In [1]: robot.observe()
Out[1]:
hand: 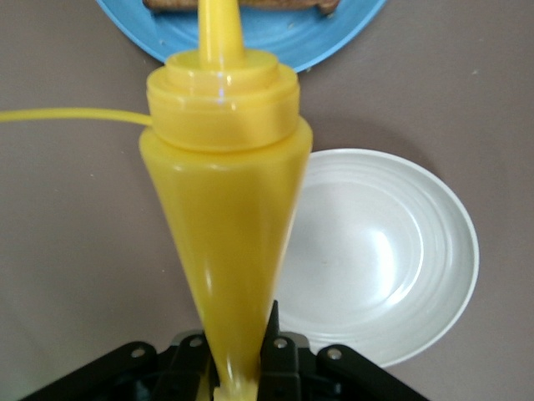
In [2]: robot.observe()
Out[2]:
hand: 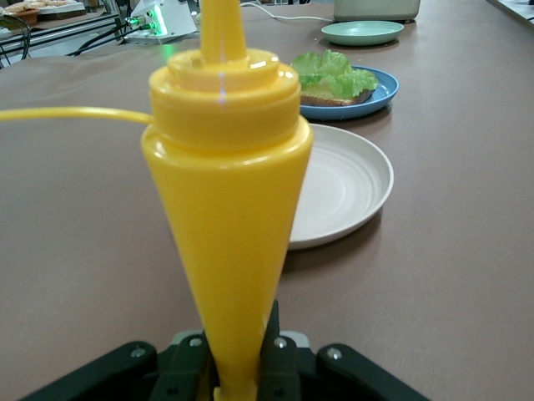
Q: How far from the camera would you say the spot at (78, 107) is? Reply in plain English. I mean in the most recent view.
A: About 53.7 cm.
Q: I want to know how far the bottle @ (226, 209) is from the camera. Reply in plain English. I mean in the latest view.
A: It's about 7.8 cm away.
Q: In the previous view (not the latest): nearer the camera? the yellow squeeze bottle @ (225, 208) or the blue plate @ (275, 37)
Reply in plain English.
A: The yellow squeeze bottle, by the look of it.
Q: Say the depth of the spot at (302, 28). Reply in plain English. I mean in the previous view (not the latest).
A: The spot at (302, 28) sits about 21.9 cm away.
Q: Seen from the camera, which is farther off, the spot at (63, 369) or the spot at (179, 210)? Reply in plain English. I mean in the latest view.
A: I think the spot at (63, 369).
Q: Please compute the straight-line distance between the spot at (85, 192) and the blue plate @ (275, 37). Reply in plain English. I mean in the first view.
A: I'd say 20.7 cm.
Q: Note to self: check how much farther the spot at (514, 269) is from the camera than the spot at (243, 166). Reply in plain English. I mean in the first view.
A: The spot at (514, 269) is 18.4 cm farther back.
